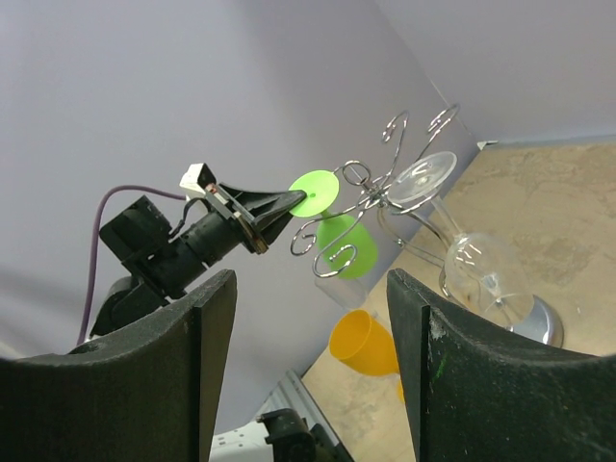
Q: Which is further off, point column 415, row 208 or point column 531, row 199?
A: point column 531, row 199
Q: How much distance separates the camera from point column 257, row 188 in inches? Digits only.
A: 31.6
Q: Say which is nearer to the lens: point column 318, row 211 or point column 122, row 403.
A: point column 122, row 403
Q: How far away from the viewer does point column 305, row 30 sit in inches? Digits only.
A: 30.8
